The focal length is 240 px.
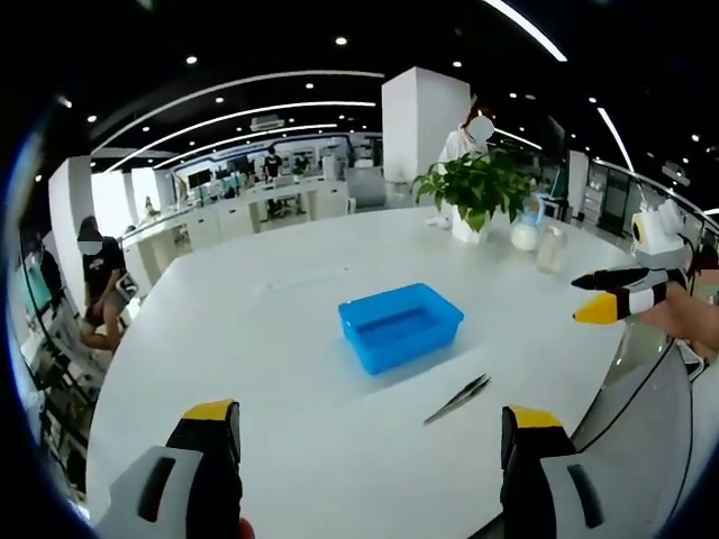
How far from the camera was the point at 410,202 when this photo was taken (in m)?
2.530

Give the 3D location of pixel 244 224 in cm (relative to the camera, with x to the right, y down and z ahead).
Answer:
(-133.5, -69.3, 216.6)

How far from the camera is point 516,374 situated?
0.962 feet

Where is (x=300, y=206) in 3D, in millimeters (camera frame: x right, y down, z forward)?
(-1335, -1587, 4138)

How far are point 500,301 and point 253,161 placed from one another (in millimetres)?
5381

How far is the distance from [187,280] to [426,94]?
3328 mm

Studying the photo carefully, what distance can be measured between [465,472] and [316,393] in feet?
0.709

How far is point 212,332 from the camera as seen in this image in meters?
0.397

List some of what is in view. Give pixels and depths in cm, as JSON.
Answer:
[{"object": "tweezers", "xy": [458, 399], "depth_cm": 27.3}]

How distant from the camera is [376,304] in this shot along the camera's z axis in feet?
1.333

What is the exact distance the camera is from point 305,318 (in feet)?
1.437

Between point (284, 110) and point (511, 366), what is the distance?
5.587 m

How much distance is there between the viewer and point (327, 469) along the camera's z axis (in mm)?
201

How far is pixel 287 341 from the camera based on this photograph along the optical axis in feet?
1.253

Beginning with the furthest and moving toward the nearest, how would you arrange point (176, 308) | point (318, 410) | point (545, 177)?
point (545, 177), point (176, 308), point (318, 410)

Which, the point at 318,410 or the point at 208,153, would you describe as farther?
the point at 208,153

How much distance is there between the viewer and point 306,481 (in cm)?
18.6

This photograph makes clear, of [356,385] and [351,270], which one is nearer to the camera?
[356,385]
